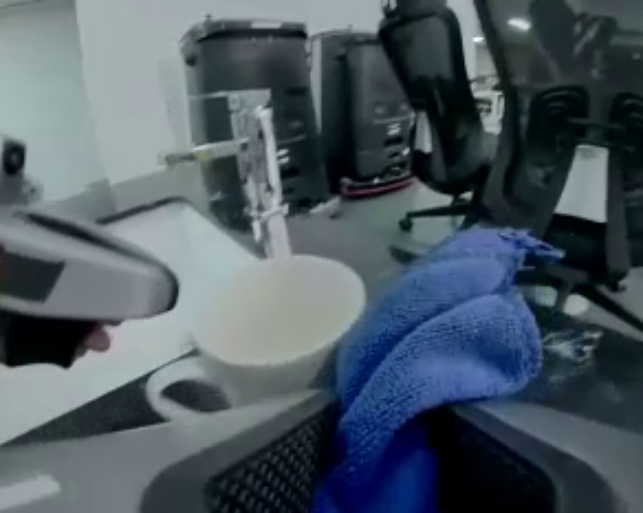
Give a pixel on a handle, and its distance along the optical axis in inches. -> column 186, row 388, 9 inches
Point to the blue cloth. -> column 406, row 379
